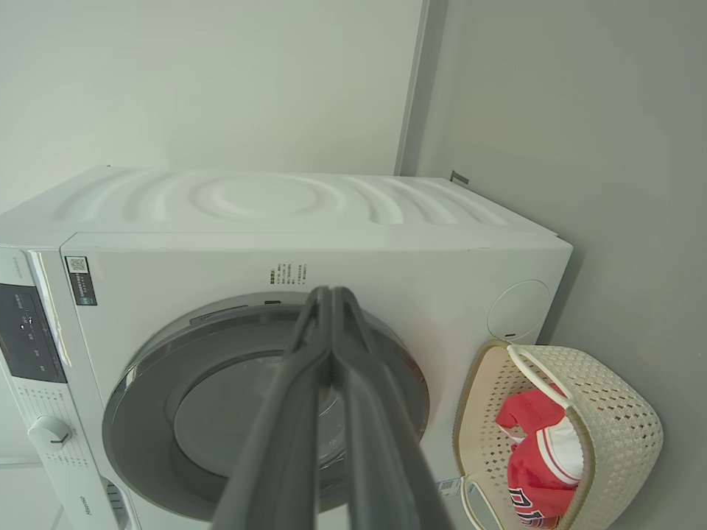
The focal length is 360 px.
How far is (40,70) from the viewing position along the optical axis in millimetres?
681

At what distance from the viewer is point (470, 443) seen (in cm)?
56.7

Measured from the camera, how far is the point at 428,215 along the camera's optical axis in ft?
1.728

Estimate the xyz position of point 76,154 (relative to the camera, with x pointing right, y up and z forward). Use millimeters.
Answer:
(-638, 255, 765)

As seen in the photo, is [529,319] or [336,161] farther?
[336,161]

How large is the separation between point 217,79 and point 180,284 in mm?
588

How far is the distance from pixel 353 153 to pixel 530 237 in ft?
1.732

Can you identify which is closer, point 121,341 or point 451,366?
point 121,341

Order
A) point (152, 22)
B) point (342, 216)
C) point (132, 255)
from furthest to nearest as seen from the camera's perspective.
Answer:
point (152, 22)
point (342, 216)
point (132, 255)

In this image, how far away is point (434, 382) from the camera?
20.44 inches

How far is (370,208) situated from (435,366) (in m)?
0.236

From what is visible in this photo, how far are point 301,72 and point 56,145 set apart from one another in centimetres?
58.3

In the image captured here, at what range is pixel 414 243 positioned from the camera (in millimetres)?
430

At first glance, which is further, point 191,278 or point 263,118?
point 263,118

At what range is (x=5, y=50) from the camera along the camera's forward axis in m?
0.652

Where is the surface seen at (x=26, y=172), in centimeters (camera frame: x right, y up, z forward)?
(-76.3, 21.7, 75.7)

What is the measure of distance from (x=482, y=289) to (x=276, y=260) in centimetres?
25.8

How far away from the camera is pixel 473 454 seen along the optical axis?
57.1 centimetres

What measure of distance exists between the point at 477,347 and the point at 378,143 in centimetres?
58.2

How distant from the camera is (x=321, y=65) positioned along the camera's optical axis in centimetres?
80.3

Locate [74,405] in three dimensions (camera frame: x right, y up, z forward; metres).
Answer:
(-0.331, -0.167, 0.392)

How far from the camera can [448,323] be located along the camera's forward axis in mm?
485

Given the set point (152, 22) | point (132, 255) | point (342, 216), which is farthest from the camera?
point (152, 22)
